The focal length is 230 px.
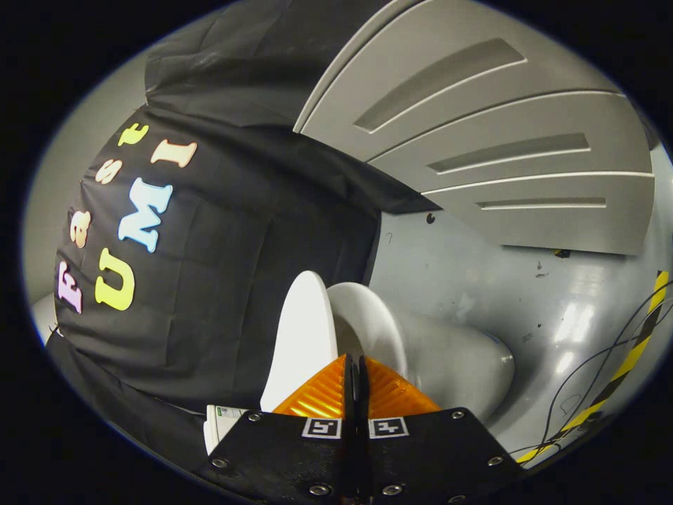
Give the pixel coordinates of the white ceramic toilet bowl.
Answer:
[427,350]

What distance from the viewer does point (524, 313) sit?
388mm

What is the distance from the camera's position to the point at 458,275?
1.990 feet

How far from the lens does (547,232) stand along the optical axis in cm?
26.3

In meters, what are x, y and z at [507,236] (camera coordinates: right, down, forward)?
(0.344, -0.043, 0.371)

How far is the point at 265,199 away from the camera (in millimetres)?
1077

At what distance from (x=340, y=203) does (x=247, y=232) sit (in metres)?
0.502

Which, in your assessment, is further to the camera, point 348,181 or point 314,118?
point 348,181

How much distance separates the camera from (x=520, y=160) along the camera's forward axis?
168 millimetres

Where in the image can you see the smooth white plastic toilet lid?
(301,340)

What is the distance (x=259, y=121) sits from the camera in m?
0.877

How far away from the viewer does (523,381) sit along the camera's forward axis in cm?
30.7

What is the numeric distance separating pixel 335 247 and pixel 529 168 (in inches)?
39.89

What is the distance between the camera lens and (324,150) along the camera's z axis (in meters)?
1.036

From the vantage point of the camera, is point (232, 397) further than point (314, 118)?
Yes

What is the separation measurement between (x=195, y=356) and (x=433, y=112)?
51.31 inches

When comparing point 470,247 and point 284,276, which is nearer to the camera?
point 470,247

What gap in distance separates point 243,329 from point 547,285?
1.173m

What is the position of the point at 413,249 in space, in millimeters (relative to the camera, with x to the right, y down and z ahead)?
(287, -15, 821)
